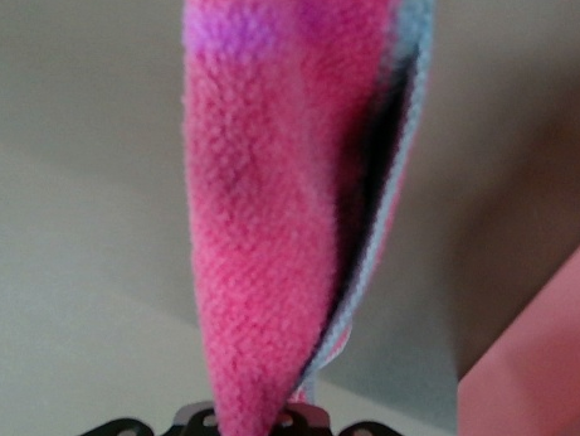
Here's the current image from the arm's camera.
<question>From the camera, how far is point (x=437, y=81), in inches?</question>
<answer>8.9</answer>
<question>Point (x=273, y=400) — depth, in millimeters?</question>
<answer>121</answer>
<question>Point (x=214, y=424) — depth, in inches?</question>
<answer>4.6</answer>
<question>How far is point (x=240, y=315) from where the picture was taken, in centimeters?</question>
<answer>12.0</answer>
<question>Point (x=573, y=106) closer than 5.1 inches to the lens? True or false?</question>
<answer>false</answer>
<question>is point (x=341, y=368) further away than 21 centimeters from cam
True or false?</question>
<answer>true</answer>
